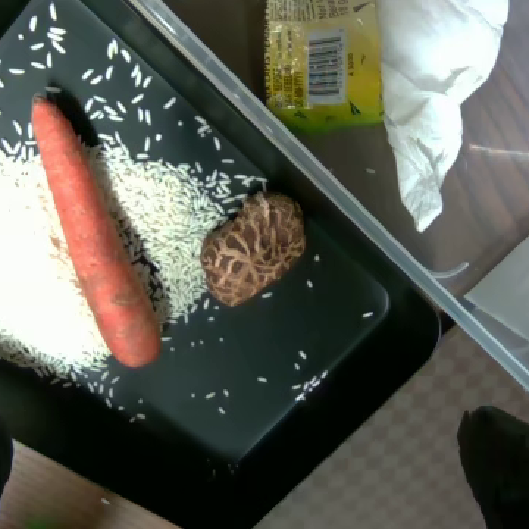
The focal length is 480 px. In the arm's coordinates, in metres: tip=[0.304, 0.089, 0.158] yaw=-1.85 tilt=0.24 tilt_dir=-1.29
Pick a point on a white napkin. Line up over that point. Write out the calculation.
White napkin: pixel (441, 34)
Spot straight below the gripper: (170, 228)
Gap right in the image: about 0.125 m
Gap up in the image: about 0.094 m
Image right, in the arm's axes = (cos(yaw), sin(yaw)) = (cos(-1.85), sin(-1.85)) = (-0.276, -0.961)
Image up, in the arm's axes = (-sin(yaw), cos(yaw)) = (0.961, -0.276)
Move = gap right * image right + gap up * image up = 0.125 * (-0.276, -0.961) + 0.094 * (0.961, -0.276) = (0.056, -0.146) m
Target = tip + move = (0.304, 0.089) + (0.056, -0.146) = (0.360, -0.057) m
Length of the move = sqrt(0.056^2 + (-0.146)^2) = 0.156 m
Lined up before moving (within 0.02 m)? 0.156 >= 0.02, so no
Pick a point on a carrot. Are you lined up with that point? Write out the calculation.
Carrot: pixel (118, 299)
Spot straight below the gripper: (170, 228)
Gap right in the image: about -0.028 m
Gap up in the image: about -0.027 m
Image right, in the arm's axes = (cos(yaw), sin(yaw)) = (cos(-1.85), sin(-1.85)) = (-0.276, -0.961)
Image up, in the arm's axes = (-sin(yaw), cos(yaw)) = (0.961, -0.276)
Move = gap right * image right + gap up * image up = -0.028 * (-0.276, -0.961) + (-0.027) * (0.961, -0.276) = (-0.018, 0.034) m
Target = tip + move = (0.304, 0.089) + (-0.018, 0.034) = (0.286, 0.123) m
Length of the move = sqrt((-0.018)^2 + 0.034^2) = 0.038 m
Lined up (within 0.02 m)? 0.038 >= 0.02, so no
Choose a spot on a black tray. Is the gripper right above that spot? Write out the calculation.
Black tray: pixel (206, 465)
Spot straight below the gripper: (170, 228)
Gap right in the image: about 0.018 m
Gap up in the image: about -0.159 m
Image right, in the arm's axes = (cos(yaw), sin(yaw)) = (cos(-1.85), sin(-1.85)) = (-0.276, -0.961)
Image up, in the arm's axes = (-sin(yaw), cos(yaw)) = (0.961, -0.276)
Move = gap right * image right + gap up * image up = 0.018 * (-0.276, -0.961) + (-0.159) * (0.961, -0.276) = (-0.158, 0.027) m
Target = tip + move = (0.304, 0.089) + (-0.158, 0.027) = (0.146, 0.116) m
Length of the move = sqrt((-0.158)^2 + 0.027^2) = 0.160 m
Lined up (within 0.02 m)? 0.160 >= 0.02, so no
